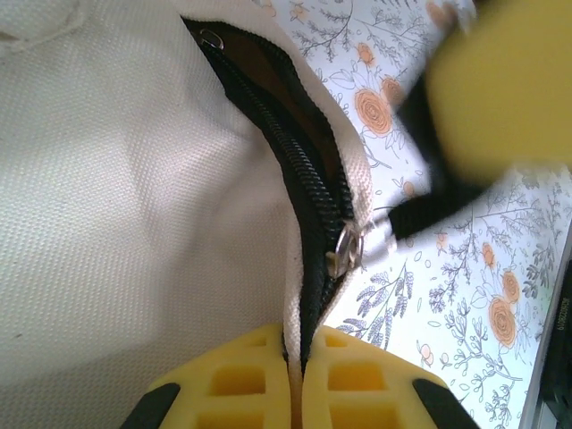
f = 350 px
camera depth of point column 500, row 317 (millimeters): 285
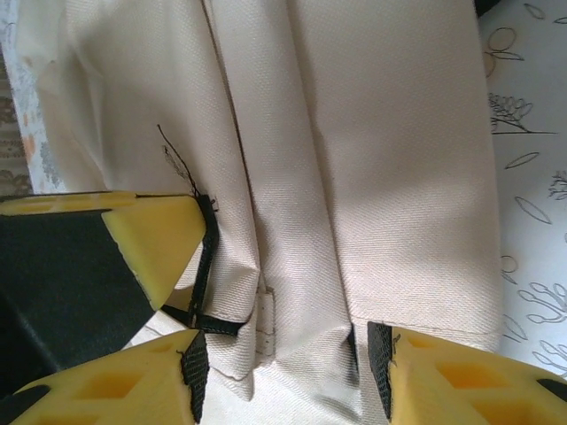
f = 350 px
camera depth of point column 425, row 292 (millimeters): 113
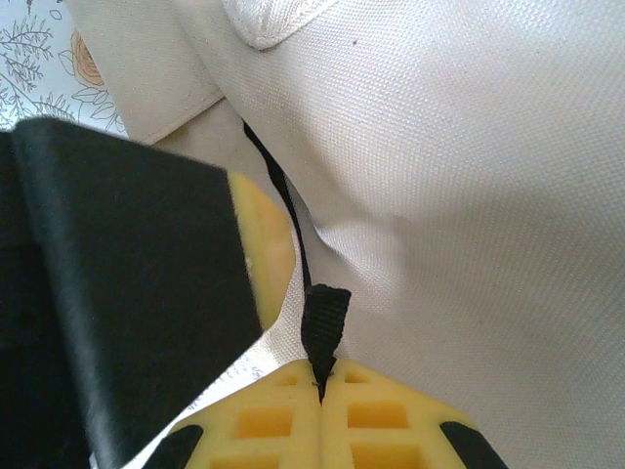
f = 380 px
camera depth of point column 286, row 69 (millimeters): 139
